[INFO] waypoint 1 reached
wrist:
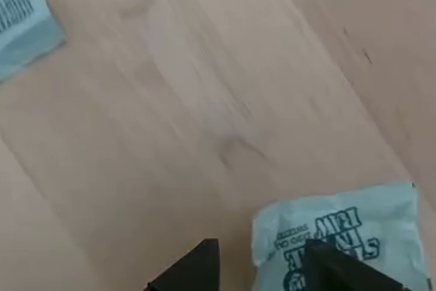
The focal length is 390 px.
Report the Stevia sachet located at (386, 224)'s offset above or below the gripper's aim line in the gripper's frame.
0.003 meters up
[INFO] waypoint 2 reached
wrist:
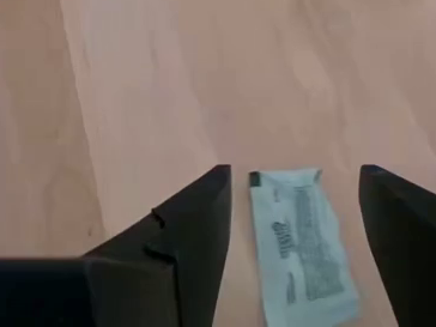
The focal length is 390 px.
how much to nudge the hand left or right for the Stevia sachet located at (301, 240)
0.006 meters to the right
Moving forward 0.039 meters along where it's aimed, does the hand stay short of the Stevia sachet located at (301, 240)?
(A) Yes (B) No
B
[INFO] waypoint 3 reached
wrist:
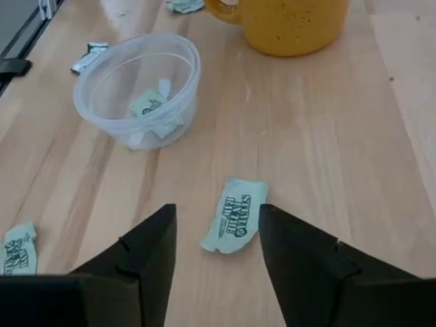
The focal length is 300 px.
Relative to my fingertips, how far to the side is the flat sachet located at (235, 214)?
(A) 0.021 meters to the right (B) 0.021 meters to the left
A
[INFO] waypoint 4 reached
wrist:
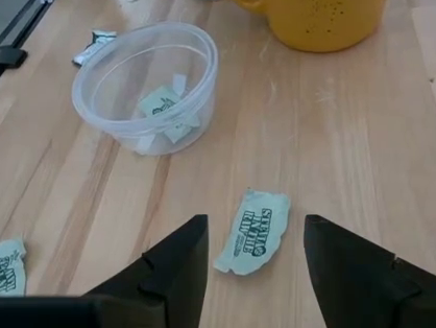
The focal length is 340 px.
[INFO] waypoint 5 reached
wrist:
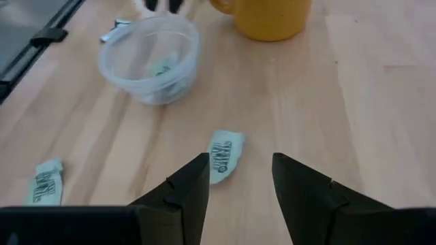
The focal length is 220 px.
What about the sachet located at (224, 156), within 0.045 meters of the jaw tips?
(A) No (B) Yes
A
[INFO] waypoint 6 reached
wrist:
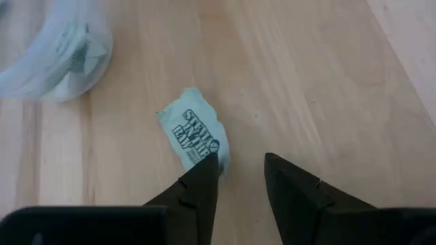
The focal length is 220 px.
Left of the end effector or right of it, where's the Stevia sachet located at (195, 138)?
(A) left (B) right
A
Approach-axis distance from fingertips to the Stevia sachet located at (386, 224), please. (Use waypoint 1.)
0.014 meters
